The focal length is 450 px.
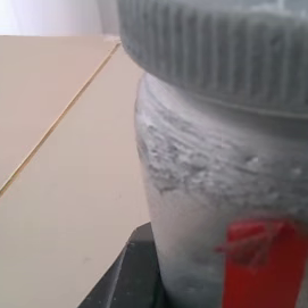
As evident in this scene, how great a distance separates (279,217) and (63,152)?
1.268ft

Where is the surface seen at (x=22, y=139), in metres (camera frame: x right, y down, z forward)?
(-0.123, -0.013, 0.452)

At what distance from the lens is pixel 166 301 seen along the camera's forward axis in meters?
0.07

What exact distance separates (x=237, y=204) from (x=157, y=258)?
0.02 m

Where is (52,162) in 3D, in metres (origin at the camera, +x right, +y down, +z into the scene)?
(-0.087, 0.009, 0.412)

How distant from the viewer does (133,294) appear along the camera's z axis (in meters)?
0.07

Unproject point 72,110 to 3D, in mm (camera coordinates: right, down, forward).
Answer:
(-84, -44, 499)

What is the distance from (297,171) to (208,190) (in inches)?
0.43

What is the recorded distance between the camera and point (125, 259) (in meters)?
0.07

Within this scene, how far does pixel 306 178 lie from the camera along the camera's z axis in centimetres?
5.1

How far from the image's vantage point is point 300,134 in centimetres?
5.0

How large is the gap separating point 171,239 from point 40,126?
42.9 cm

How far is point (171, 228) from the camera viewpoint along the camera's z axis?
0.06 meters

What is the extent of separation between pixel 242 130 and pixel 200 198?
10mm

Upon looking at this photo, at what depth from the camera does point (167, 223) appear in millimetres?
60

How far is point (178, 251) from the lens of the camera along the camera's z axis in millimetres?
60

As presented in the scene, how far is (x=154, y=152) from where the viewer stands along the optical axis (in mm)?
59
